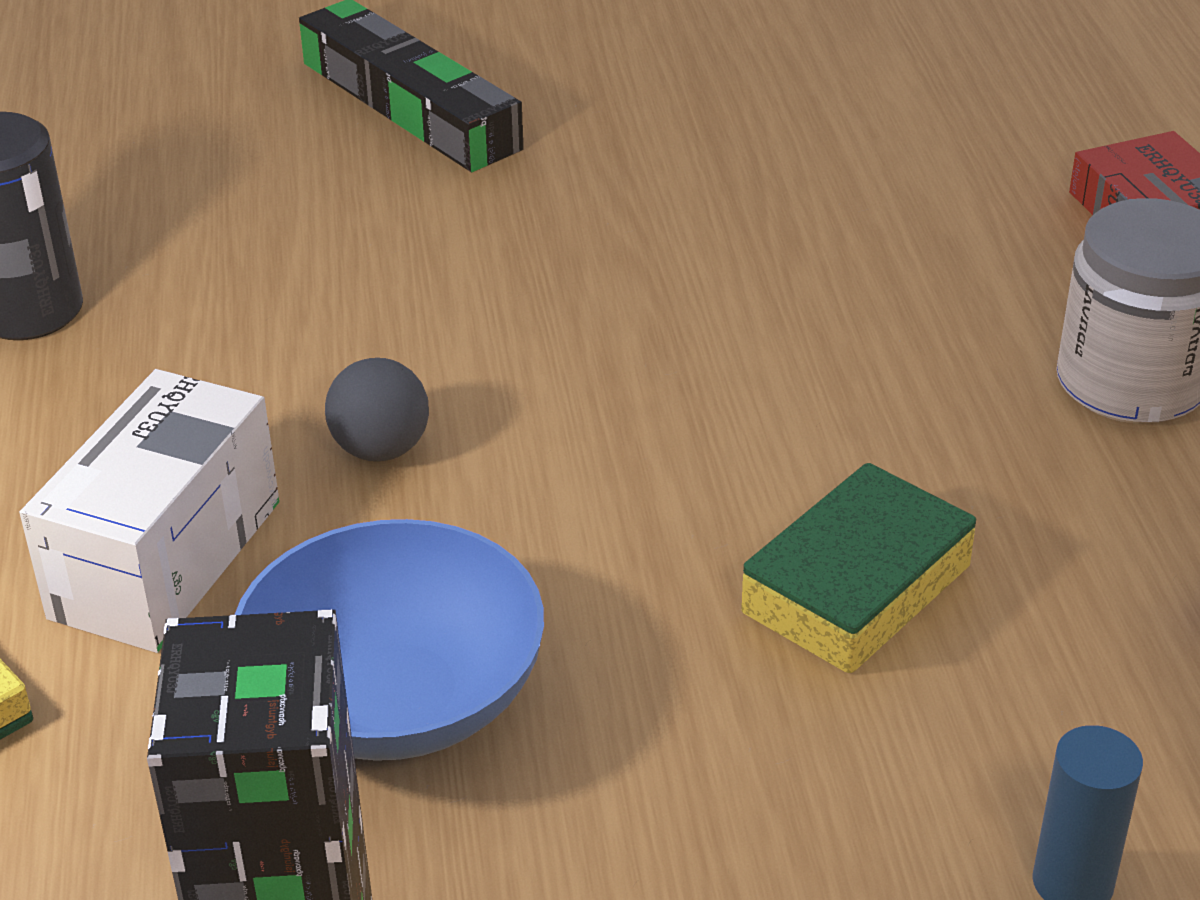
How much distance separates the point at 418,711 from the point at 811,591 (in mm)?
199

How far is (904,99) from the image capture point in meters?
1.435

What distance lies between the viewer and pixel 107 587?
1.003m

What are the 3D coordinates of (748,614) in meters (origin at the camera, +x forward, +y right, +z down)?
(1.033, 0.075, 0.083)

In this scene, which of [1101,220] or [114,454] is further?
[1101,220]

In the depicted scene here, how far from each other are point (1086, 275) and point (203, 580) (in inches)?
19.65

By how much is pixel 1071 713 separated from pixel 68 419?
576 mm

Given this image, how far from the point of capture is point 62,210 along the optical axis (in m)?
1.203

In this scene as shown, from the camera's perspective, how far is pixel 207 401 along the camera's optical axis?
3.472 ft

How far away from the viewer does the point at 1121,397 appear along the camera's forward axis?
113.8cm

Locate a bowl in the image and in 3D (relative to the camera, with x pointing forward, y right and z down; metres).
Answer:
(414, 627), at (1.026, -0.092, 0.088)

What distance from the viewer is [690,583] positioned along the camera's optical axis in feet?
3.464

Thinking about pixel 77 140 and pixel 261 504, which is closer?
pixel 261 504

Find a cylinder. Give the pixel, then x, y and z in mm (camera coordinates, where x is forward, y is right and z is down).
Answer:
[1087, 814], at (852, 202, 151)

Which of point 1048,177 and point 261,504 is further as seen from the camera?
point 1048,177

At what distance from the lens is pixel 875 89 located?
144.7cm

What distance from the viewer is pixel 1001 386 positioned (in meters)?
1.181

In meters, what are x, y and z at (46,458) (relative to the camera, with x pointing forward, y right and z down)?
(1.140, -0.307, 0.005)

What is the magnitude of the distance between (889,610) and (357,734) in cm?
26.9
